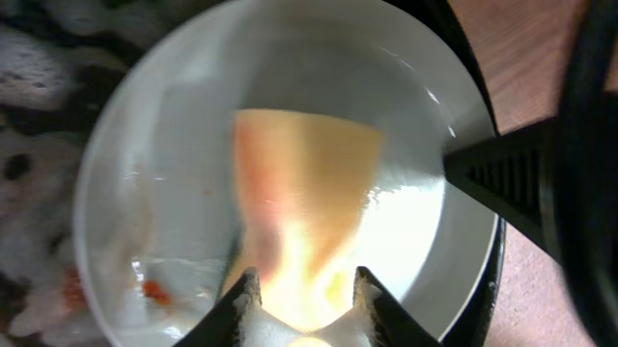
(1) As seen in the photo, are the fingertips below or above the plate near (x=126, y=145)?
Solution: The fingertips appear below the plate near (x=126, y=145) in the photo.
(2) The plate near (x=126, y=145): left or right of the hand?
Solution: Left.
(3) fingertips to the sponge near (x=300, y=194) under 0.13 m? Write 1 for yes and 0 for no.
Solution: 1
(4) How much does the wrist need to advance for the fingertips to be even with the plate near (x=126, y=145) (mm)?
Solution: Close to 43 mm.
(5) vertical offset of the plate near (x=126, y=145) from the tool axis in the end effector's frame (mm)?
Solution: The gripper should go 29 mm up.
